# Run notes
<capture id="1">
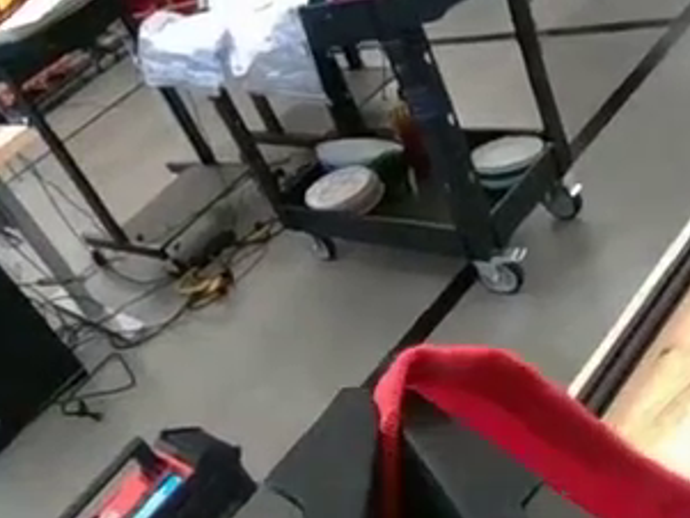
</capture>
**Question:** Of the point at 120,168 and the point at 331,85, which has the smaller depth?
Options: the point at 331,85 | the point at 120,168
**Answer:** the point at 331,85

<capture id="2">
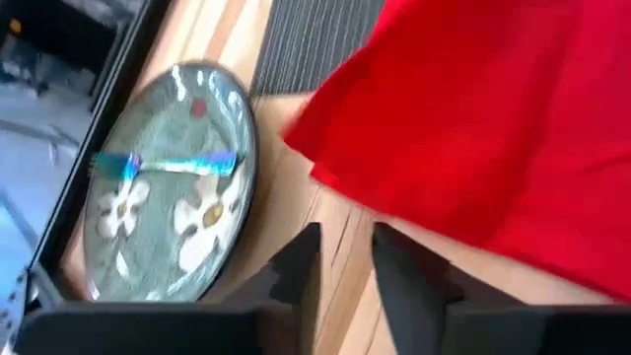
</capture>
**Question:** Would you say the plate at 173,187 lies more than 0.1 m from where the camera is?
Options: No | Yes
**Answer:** Yes

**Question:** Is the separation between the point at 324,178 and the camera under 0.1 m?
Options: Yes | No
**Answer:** No

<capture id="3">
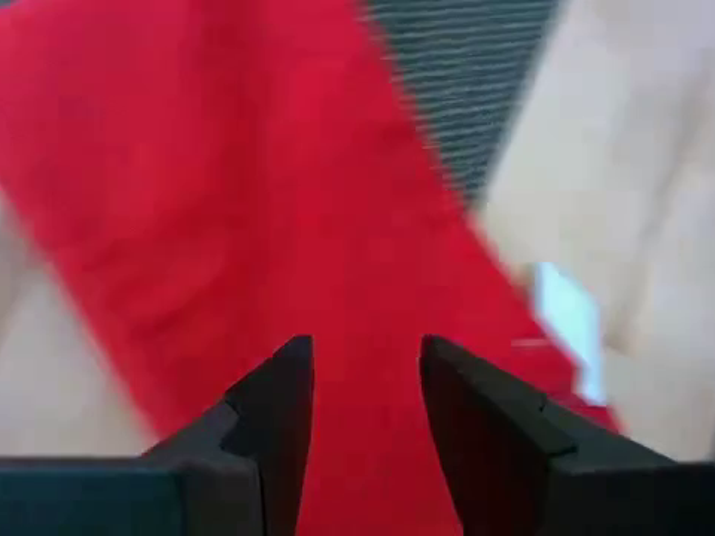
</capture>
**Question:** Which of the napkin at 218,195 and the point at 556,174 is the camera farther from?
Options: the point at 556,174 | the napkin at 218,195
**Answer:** the point at 556,174

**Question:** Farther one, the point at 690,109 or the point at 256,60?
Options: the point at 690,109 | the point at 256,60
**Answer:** the point at 690,109

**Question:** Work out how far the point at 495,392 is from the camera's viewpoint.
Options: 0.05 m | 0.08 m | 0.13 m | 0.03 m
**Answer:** 0.08 m

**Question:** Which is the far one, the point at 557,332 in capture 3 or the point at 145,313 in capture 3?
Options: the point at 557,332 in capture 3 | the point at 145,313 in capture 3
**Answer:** the point at 557,332 in capture 3

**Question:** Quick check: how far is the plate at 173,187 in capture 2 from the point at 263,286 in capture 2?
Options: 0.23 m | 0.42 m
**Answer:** 0.23 m

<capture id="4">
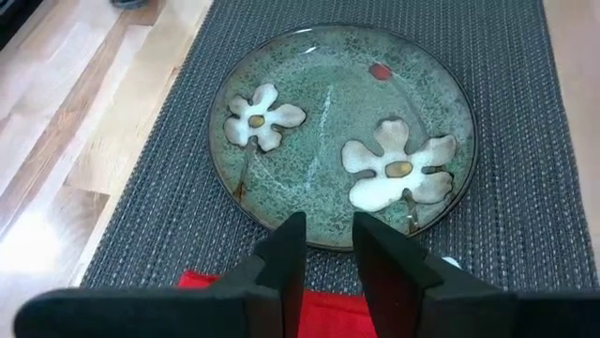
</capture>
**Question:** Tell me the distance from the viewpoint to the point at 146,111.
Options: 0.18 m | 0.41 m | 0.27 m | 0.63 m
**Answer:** 0.27 m

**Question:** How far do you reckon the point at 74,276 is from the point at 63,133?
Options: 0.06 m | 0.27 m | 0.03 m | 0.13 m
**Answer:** 0.13 m

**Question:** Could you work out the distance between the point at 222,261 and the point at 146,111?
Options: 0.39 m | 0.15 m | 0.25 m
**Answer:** 0.15 m

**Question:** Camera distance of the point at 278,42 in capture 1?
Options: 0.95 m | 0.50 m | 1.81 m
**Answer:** 1.81 m

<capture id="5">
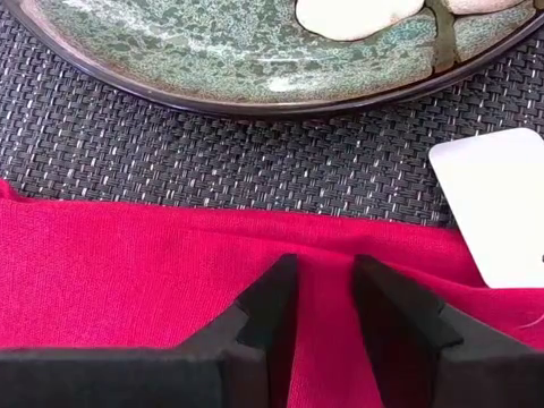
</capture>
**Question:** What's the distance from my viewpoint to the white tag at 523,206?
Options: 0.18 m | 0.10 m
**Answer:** 0.10 m

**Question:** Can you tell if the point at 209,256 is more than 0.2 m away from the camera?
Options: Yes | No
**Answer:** No

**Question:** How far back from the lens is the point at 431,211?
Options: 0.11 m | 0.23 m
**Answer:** 0.11 m

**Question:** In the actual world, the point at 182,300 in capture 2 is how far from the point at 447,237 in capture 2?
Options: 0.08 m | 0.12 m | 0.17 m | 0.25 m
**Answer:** 0.17 m

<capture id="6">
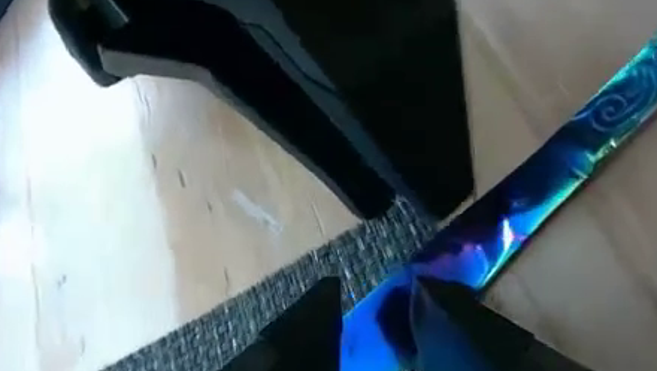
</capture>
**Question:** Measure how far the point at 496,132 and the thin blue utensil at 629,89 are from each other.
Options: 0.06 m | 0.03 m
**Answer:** 0.03 m

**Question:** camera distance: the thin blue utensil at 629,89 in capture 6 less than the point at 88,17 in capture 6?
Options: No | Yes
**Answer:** Yes

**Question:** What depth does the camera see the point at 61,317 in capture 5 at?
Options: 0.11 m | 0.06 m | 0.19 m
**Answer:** 0.11 m

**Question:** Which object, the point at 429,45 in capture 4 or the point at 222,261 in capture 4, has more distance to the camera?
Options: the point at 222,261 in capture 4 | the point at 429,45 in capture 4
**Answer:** the point at 429,45 in capture 4

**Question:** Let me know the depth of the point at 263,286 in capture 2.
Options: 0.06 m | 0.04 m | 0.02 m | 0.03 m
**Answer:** 0.06 m

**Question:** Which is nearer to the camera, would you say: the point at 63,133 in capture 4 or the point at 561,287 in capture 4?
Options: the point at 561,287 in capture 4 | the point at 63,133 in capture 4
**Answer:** the point at 561,287 in capture 4

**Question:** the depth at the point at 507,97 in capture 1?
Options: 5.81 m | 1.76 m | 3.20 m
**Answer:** 3.20 m

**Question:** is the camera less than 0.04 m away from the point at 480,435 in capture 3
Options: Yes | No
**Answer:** No

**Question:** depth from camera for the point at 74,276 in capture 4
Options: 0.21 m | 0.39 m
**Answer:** 0.21 m

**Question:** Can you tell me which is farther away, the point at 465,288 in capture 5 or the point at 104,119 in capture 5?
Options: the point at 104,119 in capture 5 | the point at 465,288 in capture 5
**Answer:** the point at 104,119 in capture 5

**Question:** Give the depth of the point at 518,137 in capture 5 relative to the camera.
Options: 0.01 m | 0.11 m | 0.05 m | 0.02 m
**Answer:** 0.11 m

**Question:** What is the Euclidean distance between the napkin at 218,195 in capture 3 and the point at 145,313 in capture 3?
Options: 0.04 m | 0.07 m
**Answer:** 0.04 m

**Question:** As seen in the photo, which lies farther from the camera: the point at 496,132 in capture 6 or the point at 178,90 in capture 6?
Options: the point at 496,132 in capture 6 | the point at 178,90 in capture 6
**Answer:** the point at 178,90 in capture 6

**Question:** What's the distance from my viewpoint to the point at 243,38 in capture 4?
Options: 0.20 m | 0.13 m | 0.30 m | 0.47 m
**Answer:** 0.30 m

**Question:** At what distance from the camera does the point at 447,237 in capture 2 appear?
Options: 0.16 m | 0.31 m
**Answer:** 0.16 m

